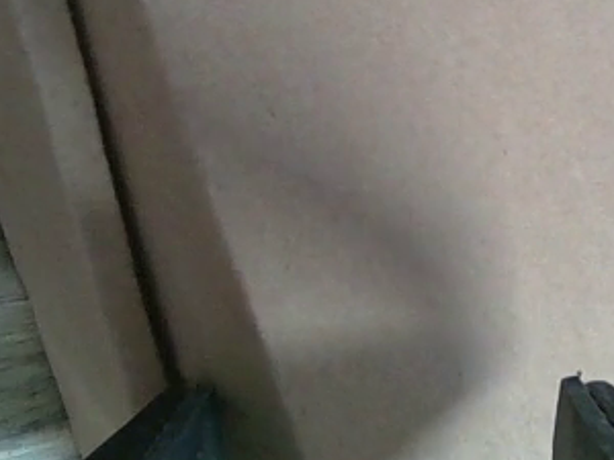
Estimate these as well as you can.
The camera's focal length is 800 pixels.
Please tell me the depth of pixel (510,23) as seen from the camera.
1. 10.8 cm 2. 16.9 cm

1

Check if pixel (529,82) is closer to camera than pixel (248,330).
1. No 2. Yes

1

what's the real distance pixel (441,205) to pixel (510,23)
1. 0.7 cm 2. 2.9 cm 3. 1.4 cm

2

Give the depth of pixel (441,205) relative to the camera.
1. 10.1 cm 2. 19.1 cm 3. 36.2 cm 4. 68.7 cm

1

